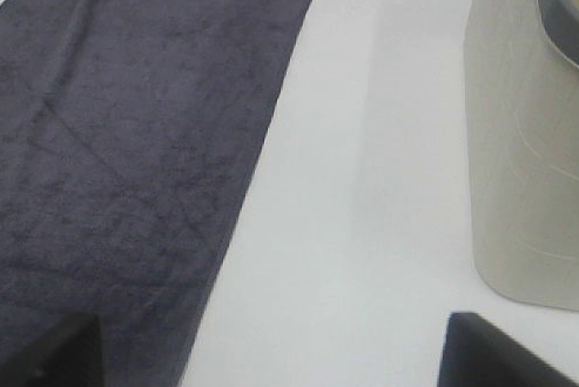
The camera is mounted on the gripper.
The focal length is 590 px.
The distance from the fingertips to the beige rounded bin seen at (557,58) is 217 mm.
